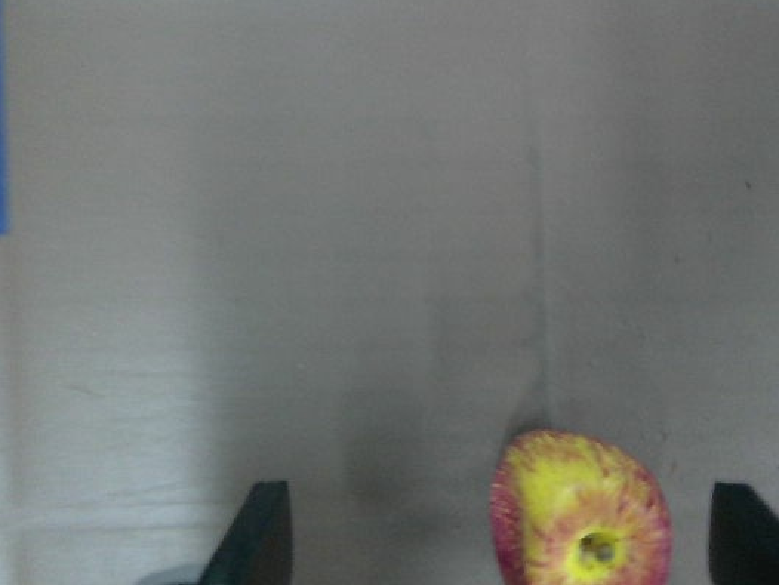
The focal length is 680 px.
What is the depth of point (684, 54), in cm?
33.5
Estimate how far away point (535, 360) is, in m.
0.33
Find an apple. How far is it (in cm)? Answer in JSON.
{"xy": [581, 522], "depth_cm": 26.1}
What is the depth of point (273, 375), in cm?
32.0
